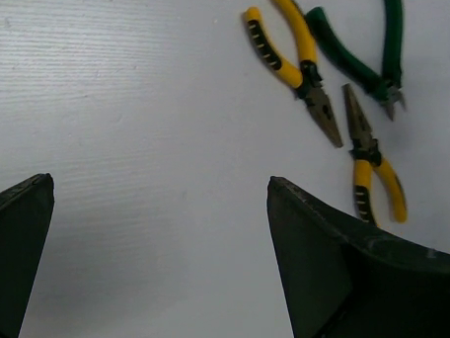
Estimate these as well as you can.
Q1. Does the TCP fall short of the yellow pliers near (305, 80) after 4 inches along its heading? Return a boolean.
A1. True

Q2. Left of the end effector or right of it, where's the yellow pliers near (305, 80)? Tell me briefly.
A2. I'd say right.

